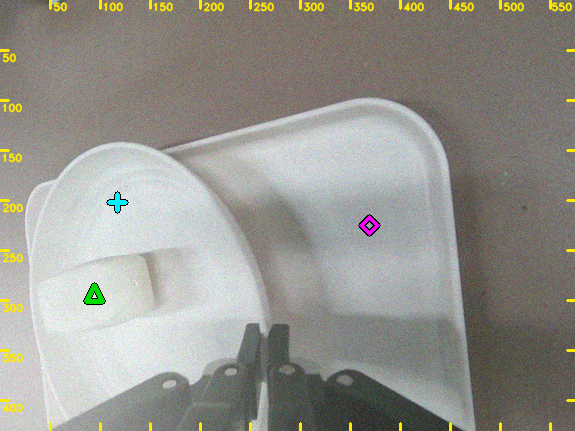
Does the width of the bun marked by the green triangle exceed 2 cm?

yes

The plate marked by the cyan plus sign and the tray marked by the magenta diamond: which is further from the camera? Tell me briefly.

The plate is the more distant one.

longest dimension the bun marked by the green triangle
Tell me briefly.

That's around 6.1 cm.

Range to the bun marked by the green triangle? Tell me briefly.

The depth is 17.5 cm.

